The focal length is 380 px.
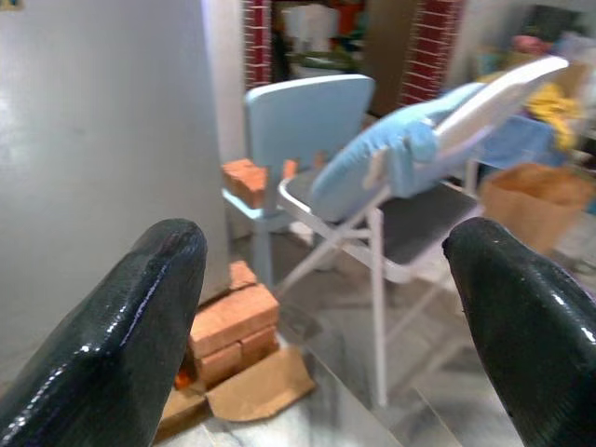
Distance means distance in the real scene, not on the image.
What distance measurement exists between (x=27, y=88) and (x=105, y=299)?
1.837ft

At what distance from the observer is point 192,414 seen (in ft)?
2.780

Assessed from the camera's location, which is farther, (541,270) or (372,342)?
(372,342)

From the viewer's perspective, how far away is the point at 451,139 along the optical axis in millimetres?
545

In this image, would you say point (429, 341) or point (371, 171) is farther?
point (429, 341)

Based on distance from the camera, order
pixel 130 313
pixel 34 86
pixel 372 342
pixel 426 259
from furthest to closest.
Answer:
pixel 372 342 > pixel 426 259 > pixel 34 86 > pixel 130 313

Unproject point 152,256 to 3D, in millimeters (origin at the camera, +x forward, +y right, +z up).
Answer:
(73, -29, -7)

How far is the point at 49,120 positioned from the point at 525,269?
60.6cm

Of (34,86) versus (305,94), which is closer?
(34,86)

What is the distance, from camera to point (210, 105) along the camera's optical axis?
0.672 meters

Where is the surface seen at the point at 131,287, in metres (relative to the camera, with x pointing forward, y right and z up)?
(0.066, -0.029, -0.012)

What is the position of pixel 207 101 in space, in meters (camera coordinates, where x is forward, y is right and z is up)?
(0.663, -0.162, 0.208)

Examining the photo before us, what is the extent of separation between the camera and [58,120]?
522 mm

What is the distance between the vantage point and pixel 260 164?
34.85 inches

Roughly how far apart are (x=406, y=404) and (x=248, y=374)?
1.245 feet

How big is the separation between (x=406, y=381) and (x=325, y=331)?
9.65 inches

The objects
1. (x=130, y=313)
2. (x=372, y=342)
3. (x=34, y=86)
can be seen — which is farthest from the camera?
(x=372, y=342)

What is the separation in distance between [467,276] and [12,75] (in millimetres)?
584

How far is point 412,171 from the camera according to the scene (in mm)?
581

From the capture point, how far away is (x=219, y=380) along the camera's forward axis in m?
0.889

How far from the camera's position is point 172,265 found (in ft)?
0.254

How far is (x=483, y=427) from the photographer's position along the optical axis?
848 millimetres

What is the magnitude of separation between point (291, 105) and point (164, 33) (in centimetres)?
34.3
